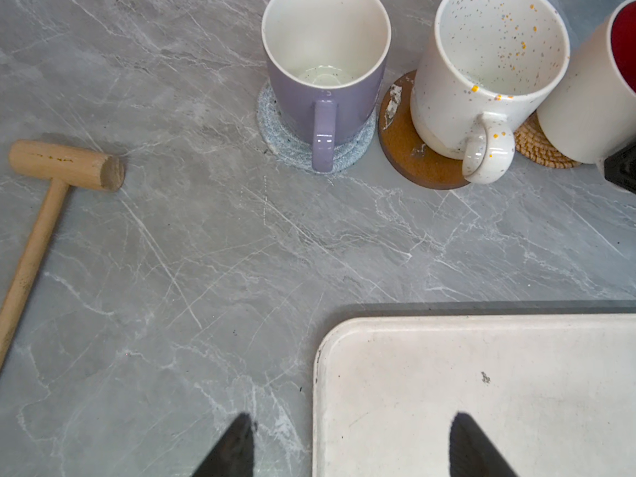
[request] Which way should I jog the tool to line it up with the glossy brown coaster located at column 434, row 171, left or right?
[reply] My answer: right.
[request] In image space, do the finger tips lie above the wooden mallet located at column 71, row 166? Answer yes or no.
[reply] No.
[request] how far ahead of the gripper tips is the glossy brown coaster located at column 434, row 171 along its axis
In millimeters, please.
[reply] Around 237 millimeters forward.
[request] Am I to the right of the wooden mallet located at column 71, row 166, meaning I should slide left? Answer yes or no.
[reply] yes
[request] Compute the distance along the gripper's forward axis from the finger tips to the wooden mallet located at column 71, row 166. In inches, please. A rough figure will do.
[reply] Something like 8 inches.
